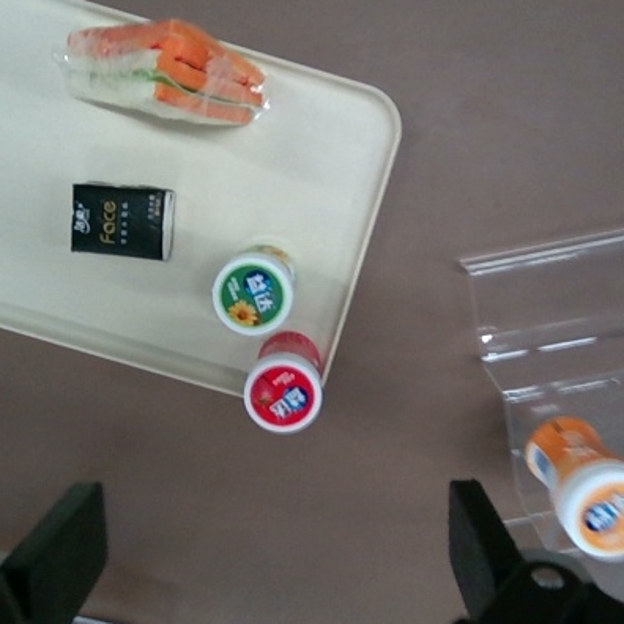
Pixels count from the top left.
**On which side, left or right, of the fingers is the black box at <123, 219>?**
left

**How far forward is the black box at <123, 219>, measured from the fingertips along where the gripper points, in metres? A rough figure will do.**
about 0.31 m

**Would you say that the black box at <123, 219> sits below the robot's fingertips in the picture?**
no

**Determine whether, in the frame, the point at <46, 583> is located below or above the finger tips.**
below

